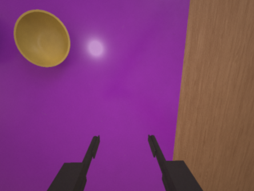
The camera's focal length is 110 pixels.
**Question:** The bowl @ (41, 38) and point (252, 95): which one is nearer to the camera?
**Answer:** bowl @ (41, 38)

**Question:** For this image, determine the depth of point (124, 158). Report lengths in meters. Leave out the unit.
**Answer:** 0.281

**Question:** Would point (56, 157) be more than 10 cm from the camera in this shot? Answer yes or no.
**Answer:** Yes

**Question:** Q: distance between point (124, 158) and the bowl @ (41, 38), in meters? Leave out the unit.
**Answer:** 0.319

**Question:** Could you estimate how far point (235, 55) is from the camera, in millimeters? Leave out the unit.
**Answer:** 939

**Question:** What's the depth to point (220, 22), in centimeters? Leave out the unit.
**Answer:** 87.0

